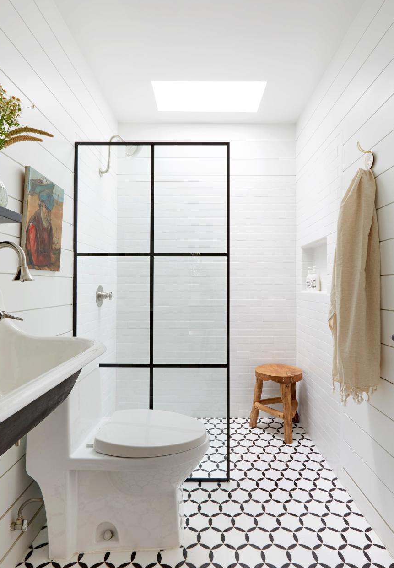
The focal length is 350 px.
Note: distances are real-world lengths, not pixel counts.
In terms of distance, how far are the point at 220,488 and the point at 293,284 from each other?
5.70ft

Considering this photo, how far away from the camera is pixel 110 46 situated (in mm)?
2132

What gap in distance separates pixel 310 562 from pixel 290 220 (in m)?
2.40

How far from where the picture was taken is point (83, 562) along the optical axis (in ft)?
4.85

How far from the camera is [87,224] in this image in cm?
212

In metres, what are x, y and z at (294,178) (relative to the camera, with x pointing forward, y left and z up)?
(3.12, -0.86, 0.93)

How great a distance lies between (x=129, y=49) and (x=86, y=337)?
1.76 metres

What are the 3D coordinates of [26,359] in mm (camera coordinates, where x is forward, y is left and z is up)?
(1261, 603, -269)

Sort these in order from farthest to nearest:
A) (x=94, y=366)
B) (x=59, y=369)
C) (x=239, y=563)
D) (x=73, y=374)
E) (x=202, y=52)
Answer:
(x=202, y=52) > (x=94, y=366) > (x=239, y=563) > (x=73, y=374) > (x=59, y=369)

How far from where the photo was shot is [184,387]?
2.06 metres

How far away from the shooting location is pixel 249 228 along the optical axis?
311cm

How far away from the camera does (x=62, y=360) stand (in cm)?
125

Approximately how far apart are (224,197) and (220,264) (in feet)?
1.27

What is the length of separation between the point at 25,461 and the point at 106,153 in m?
1.66

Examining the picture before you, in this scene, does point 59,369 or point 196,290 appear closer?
point 59,369

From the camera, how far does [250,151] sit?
3.12 metres

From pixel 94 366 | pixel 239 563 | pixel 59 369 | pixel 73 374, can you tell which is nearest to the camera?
pixel 59 369

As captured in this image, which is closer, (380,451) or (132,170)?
(380,451)

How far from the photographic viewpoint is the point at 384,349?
1582 millimetres

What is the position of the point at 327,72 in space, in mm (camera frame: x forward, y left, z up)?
(2329, -859, 1395)

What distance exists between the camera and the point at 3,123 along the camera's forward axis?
1259 millimetres

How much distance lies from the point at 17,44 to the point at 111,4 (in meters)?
0.67

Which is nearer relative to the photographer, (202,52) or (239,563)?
(239,563)
